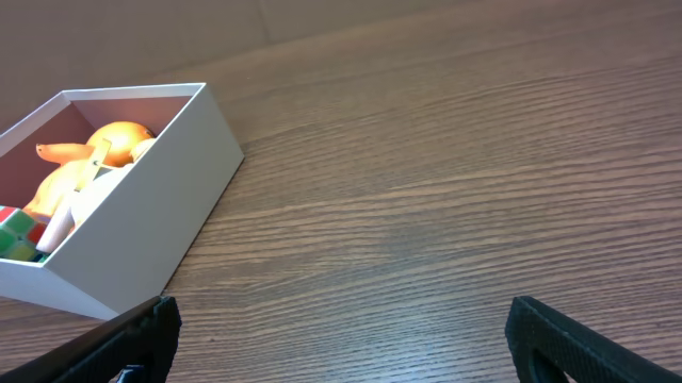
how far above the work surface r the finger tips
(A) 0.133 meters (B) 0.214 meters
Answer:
(A) 0.133 meters
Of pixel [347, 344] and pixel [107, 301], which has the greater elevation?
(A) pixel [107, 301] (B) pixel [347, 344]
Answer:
(A) pixel [107, 301]
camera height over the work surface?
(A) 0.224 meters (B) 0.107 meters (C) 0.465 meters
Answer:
(A) 0.224 meters
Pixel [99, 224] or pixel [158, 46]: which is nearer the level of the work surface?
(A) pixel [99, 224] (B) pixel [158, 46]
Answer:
(B) pixel [158, 46]
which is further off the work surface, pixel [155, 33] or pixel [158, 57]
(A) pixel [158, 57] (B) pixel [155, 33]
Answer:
(B) pixel [155, 33]
